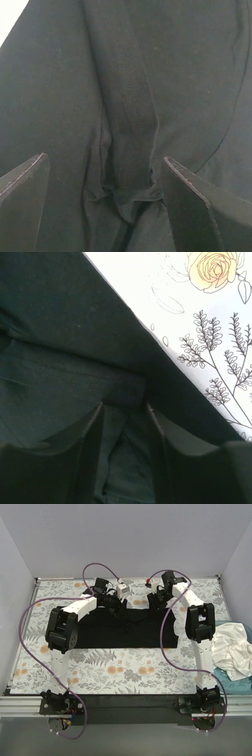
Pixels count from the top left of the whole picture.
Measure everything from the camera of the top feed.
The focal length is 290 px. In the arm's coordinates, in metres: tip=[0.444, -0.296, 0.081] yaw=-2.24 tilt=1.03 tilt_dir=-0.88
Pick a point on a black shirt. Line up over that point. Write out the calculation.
Black shirt: pixel (126, 94)
Going straight down, the gripper lands at: (75, 162)
Gap right in the image ≈ 0.030 m
Gap up in the image ≈ 0.046 m
Image right, in the arm's axes = (cos(yaw), sin(yaw)) = (cos(-2.24), sin(-2.24)) = (-0.620, -0.784)
Image up, in the arm's axes = (-sin(yaw), cos(yaw)) = (0.784, -0.620)
Move = gap right · image right + gap up · image up = 0.030 · (-0.620, -0.784) + 0.046 · (0.784, -0.620) = (0.017, -0.052) m
New position = tip + move = (0.444, -0.296) + (0.017, -0.052) = (0.461, -0.348) m
Distance to move = √(0.017² + (-0.052)²) = 0.055 m
Lined up before moving (within 0.02 m)? 0.055 ≥ 0.02, so no
